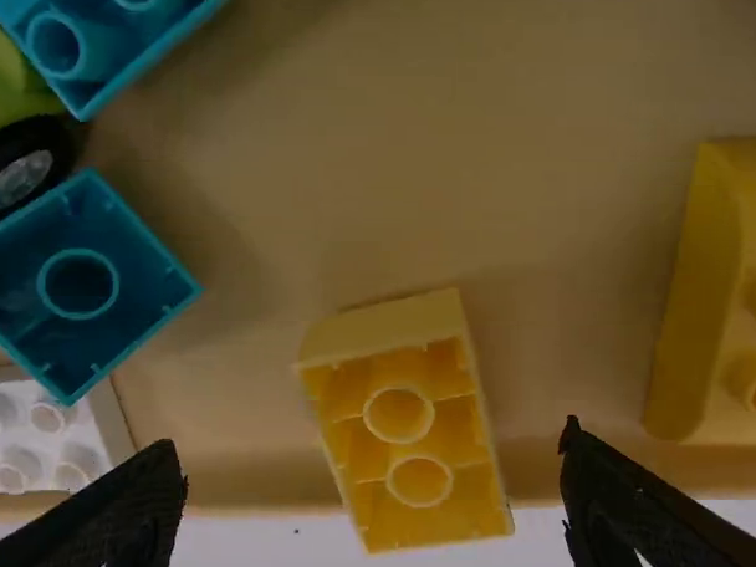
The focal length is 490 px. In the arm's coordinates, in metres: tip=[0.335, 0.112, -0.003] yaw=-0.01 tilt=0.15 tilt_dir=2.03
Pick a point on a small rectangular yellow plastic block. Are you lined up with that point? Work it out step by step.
Small rectangular yellow plastic block: at (387, 371)
Where the gripper would land: (372, 452)
Offset right in the image ≈ 0.003 m
Offset up in the image ≈ 0.019 m
Image right, in the arm's axes = (cos(yaw), sin(yaw)) = (cos(-0.01), sin(-0.01)) = (1.000, -0.010)
Image up, in the arm's axes = (-sin(yaw), cos(yaw)) = (0.010, 1.000)
Move = offset right × image right + offset up × image up = 0.003 × (1.000, -0.010) + 0.019 × (0.010, 1.000) = (0.003, 0.019) m
Target = tip + move = (0.335, 0.112) + (0.003, 0.019) = (0.338, 0.131) m
Length of the move = √(0.003² + 0.019²) = 0.019 m
Lined up (within 0.02 m)? 0.019 < 0.02, so yes
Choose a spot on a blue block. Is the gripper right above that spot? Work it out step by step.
Blue block: at (69, 281)
Where the gripper would land: (372, 452)
Offset right in the image ≈ -0.056 m
Offset up in the image ≈ 0.035 m
Image right, in the arm's axes = (cos(yaw), sin(yaw)) = (cos(-0.01), sin(-0.01)) = (1.000, -0.010)
Image up, in the arm's axes = (-sin(yaw), cos(yaw)) = (0.010, 1.000)
Move = offset right × image right + offset up × image up = -0.056 × (1.000, -0.010) + 0.035 × (0.010, 1.000) = (-0.056, 0.036) m
Target = tip + move = (0.335, 0.112) + (-0.056, 0.036) = (0.279, 0.148) m
Length of the move = √((-0.056)² + 0.036²) = 0.067 m
Lined up (within 0.02 m)? 0.067 ≥ 0.02, so no
